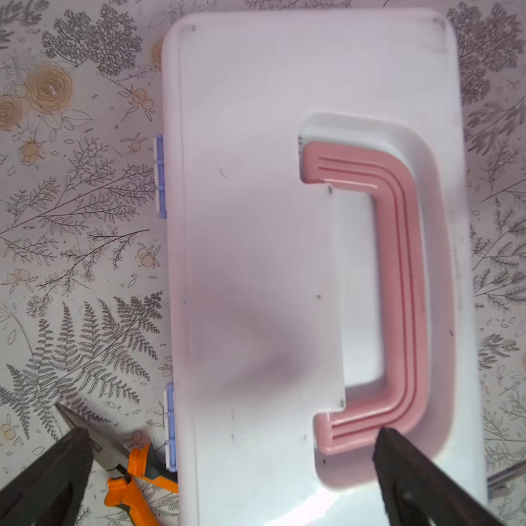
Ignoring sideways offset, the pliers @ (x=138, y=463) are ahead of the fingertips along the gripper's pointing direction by 3.4 inches.
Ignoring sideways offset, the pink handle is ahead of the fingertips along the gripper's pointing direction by 3.0 inches.
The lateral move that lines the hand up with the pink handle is 2.1 inches right.
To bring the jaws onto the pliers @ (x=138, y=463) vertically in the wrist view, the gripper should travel 5.6 inches down.
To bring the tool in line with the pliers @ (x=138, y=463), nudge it left.
